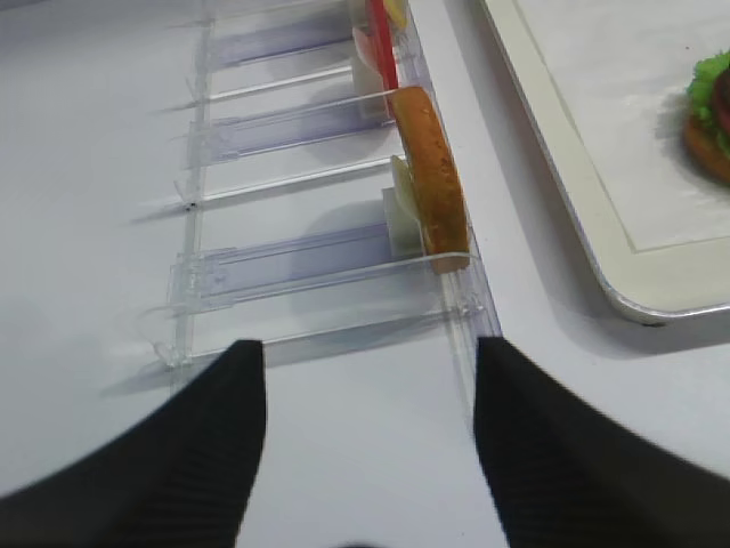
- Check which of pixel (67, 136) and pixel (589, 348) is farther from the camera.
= pixel (67, 136)
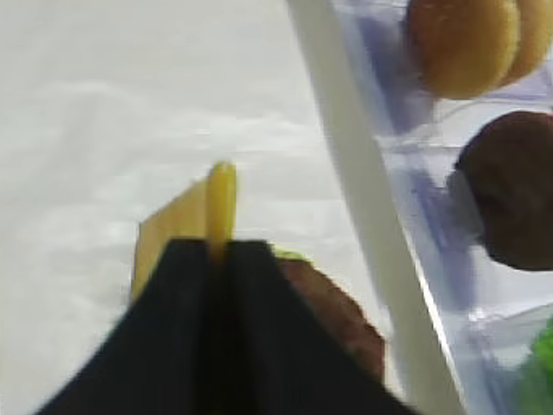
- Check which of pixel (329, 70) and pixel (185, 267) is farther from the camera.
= pixel (329, 70)
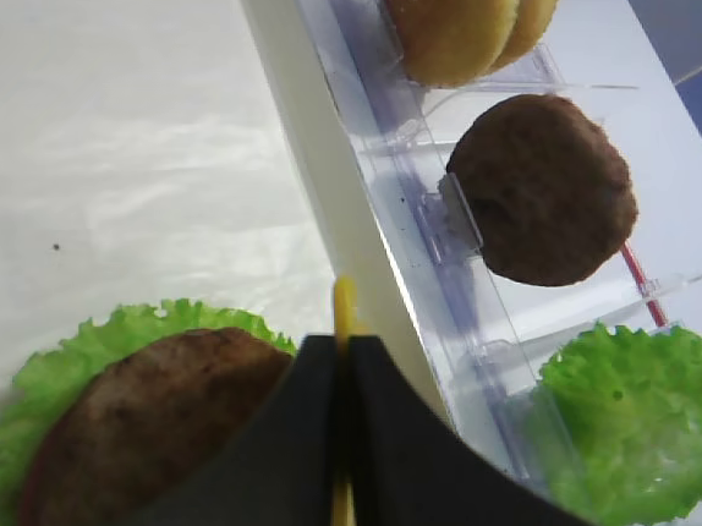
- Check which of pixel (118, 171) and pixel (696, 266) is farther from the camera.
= pixel (696, 266)
